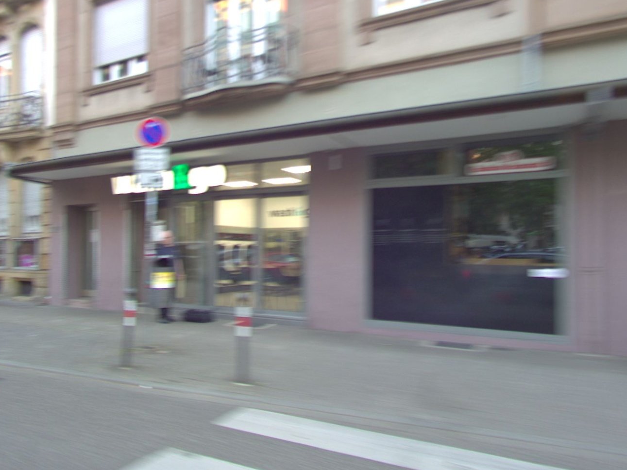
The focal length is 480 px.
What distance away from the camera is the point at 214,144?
26.2 ft

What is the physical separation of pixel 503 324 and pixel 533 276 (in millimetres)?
746

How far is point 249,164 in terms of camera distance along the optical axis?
376 inches

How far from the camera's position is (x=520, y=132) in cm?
696

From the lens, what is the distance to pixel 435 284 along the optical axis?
24.4ft

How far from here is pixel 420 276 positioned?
7.52 meters

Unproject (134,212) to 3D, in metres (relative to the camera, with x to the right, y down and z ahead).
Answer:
(-3.94, -0.48, 10.43)

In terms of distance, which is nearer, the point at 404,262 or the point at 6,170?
the point at 404,262

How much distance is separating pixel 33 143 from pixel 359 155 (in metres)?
8.95

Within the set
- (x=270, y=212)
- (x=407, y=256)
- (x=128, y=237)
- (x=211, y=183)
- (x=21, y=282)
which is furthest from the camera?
(x=270, y=212)

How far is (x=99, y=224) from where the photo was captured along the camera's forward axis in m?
10.6

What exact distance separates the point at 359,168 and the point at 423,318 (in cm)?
249

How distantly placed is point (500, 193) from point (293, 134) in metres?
7.95

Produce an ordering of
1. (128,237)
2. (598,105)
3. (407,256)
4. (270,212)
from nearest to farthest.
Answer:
1. (598,105)
2. (407,256)
3. (128,237)
4. (270,212)

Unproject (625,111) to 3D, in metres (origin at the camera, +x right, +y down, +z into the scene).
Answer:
(3.85, -1.49, 6.34)

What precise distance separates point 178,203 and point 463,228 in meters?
5.62

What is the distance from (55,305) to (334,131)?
820 centimetres

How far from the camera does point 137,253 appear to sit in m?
10.4

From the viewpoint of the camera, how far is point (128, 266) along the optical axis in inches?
403

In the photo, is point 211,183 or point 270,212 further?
point 270,212

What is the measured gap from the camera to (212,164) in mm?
9353

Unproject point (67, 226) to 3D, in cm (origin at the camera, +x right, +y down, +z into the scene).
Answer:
(-595, -19, 1132)

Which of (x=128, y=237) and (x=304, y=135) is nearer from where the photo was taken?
(x=304, y=135)
